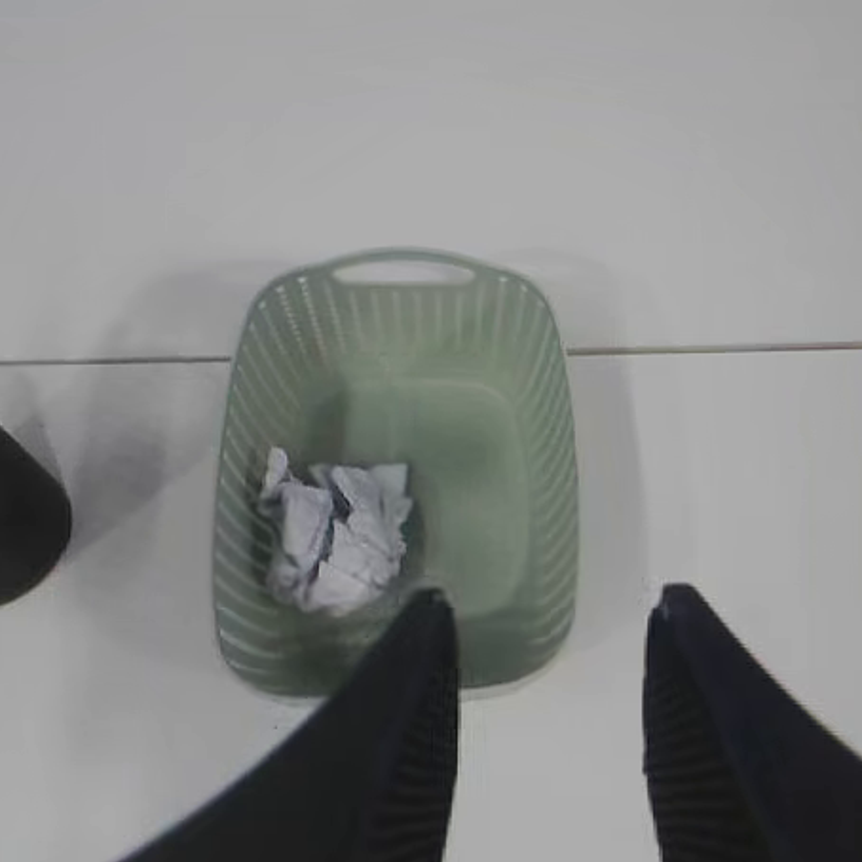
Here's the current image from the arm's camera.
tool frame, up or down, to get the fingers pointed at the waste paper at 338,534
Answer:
Down.
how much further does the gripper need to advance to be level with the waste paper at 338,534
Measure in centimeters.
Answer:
27.6 cm.
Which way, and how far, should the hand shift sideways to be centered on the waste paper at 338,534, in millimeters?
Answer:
Left by 91 mm.
